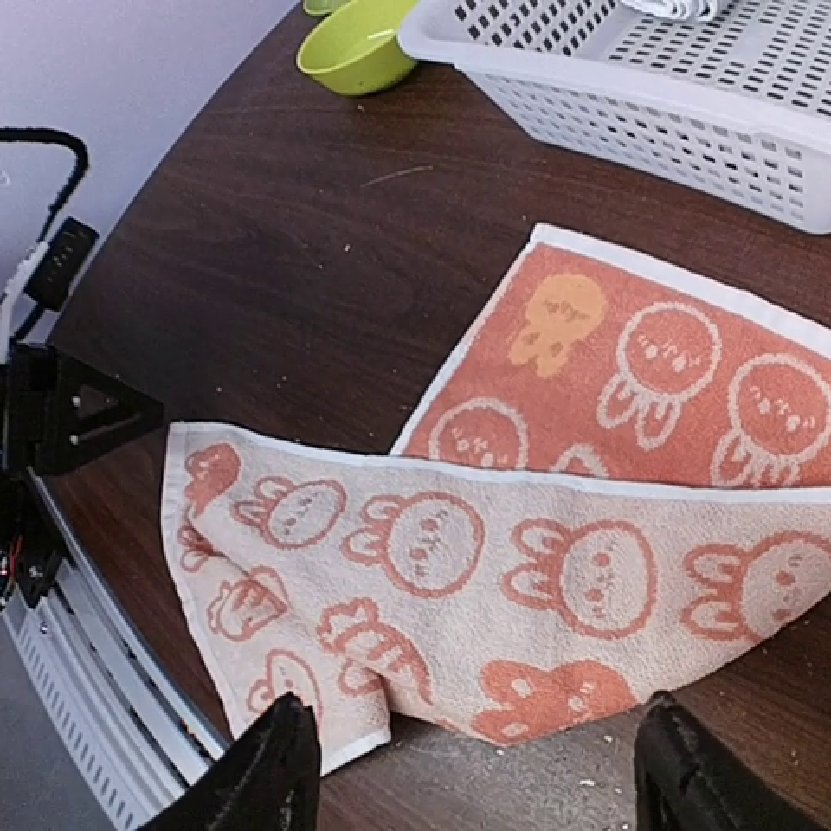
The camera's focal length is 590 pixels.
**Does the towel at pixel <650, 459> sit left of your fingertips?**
No.

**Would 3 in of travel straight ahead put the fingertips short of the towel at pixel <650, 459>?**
Yes.

